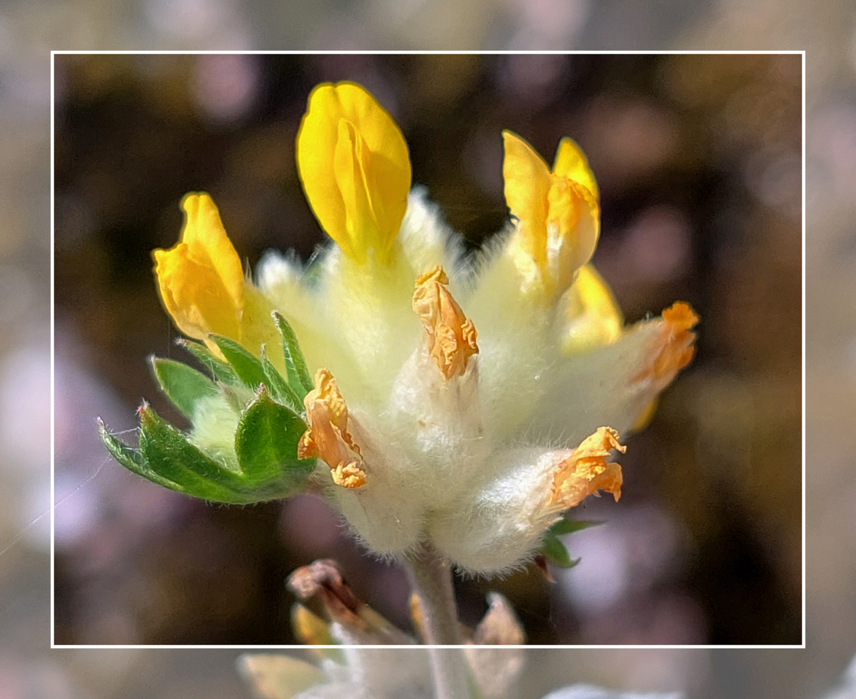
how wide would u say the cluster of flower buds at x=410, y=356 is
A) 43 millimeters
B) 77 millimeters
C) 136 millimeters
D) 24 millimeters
D
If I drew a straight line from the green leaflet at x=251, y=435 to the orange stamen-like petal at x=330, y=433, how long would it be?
3 millimeters
